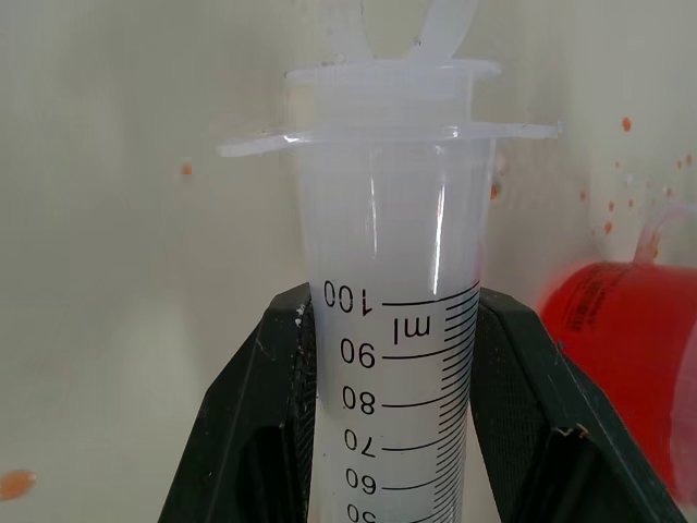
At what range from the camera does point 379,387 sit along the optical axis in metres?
0.082

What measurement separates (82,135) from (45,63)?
16 mm

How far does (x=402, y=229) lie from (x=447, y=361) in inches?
1.04

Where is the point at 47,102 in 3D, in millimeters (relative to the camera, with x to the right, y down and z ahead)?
(-65, -35, 91)

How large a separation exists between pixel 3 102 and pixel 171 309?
5.6 centimetres

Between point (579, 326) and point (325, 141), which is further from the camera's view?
point (579, 326)

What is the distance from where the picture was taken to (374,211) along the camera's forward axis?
73mm

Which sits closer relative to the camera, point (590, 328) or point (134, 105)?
point (134, 105)

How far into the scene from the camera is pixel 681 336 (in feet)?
0.435

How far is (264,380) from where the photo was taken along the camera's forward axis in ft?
0.219

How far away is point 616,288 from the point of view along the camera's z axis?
165 mm

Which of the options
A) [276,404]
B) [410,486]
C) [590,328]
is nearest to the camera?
[276,404]

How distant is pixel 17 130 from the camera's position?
89 millimetres

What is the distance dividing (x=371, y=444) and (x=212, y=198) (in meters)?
0.070

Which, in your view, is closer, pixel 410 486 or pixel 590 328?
pixel 410 486

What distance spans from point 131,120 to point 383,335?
3.03 inches

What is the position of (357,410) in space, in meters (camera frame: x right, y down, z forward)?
(0.002, 0.029, 0.086)

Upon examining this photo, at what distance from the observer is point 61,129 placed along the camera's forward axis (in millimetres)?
93

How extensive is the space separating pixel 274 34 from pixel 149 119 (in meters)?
0.041

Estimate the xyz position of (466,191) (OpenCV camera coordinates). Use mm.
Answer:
(21, -13, 75)

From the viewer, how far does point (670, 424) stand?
127 mm

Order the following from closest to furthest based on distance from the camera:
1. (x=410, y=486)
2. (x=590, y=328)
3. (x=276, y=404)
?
(x=276, y=404), (x=410, y=486), (x=590, y=328)

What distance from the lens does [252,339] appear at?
7.5 cm
